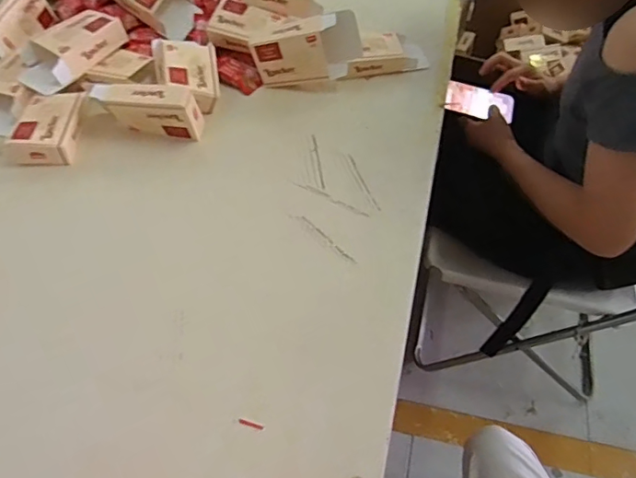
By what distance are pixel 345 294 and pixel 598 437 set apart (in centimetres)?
93.5

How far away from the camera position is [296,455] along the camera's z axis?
0.45 meters

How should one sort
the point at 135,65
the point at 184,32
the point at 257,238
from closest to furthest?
the point at 257,238, the point at 135,65, the point at 184,32

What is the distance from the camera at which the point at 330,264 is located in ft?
1.85

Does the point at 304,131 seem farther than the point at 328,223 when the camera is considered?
Yes

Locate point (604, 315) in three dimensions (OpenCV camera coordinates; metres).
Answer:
(0.494, 0.132, 0.873)

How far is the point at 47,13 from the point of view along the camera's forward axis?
0.84 metres

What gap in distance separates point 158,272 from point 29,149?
241mm

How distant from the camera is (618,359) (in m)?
1.35

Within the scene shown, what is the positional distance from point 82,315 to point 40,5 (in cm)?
56.5

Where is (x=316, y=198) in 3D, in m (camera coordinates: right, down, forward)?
(-0.002, -0.049, 0.625)

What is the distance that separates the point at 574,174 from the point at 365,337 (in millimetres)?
459

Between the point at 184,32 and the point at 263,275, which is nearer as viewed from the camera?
the point at 263,275

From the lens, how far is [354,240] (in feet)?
1.93

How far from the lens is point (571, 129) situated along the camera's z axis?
73.9 centimetres

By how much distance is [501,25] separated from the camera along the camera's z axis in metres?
1.35

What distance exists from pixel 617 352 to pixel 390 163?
1063 millimetres

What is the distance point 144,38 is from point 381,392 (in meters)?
0.67

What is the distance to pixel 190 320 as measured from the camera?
1.733 feet

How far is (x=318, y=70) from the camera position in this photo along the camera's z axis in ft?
2.35

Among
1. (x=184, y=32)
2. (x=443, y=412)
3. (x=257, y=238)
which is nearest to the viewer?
(x=257, y=238)

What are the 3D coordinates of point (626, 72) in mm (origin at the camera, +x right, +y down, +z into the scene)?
(346, -187, 571)
